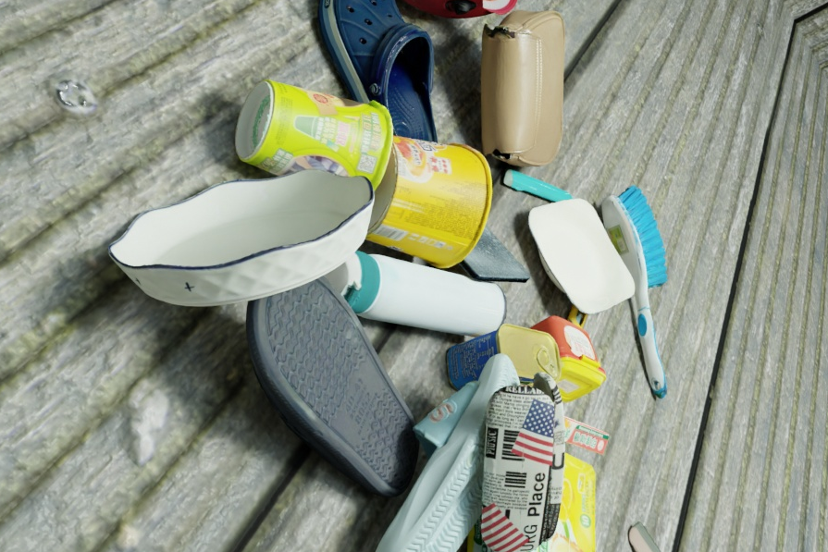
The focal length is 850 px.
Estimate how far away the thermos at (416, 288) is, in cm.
88.2
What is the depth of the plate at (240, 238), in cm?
68.0
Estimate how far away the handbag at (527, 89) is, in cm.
111.7
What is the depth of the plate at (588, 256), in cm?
115.7
